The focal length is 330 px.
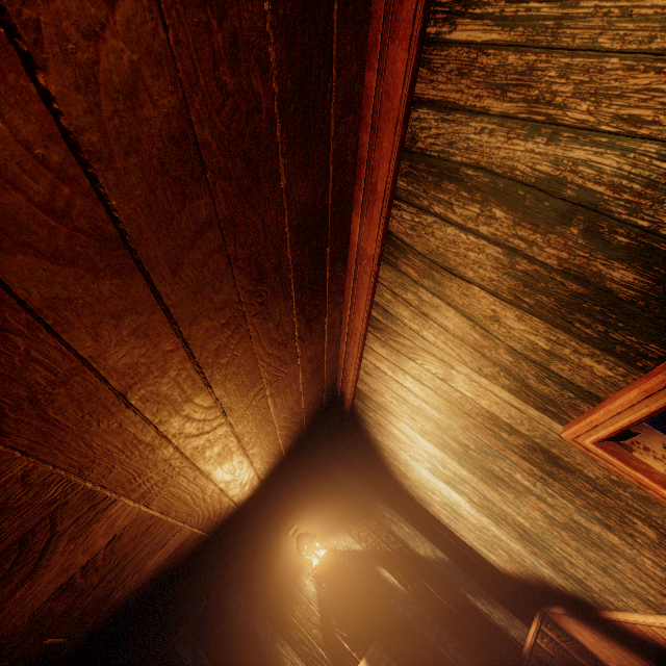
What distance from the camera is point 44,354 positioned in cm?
101

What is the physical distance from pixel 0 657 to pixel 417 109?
3.27m

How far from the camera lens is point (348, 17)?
119cm

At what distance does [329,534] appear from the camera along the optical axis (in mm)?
4207

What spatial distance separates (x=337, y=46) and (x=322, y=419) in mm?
3446

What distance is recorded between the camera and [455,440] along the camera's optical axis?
290cm

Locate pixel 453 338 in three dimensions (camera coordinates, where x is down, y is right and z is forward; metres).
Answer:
(0.04, 0.78, 2.16)

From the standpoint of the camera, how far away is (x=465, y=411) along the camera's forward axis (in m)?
2.54

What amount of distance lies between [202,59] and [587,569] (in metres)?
4.11

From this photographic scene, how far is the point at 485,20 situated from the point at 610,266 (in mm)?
1013

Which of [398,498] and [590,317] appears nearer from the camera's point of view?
[590,317]

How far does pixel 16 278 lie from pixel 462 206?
5.46ft

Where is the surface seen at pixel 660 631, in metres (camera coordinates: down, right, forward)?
(2.28, 2.50, 2.54)

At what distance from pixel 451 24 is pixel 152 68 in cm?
105

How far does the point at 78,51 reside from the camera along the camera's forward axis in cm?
71

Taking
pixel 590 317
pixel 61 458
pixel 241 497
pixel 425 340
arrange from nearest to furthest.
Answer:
pixel 61 458 < pixel 590 317 < pixel 425 340 < pixel 241 497

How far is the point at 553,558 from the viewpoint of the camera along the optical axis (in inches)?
119

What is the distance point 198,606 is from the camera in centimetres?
370

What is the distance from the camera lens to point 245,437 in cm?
250

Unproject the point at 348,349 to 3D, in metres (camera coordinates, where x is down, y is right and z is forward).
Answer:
(0.15, 0.14, 3.04)

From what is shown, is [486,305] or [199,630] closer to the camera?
[486,305]

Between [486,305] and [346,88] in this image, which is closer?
[346,88]

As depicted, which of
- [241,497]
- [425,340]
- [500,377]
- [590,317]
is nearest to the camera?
[590,317]
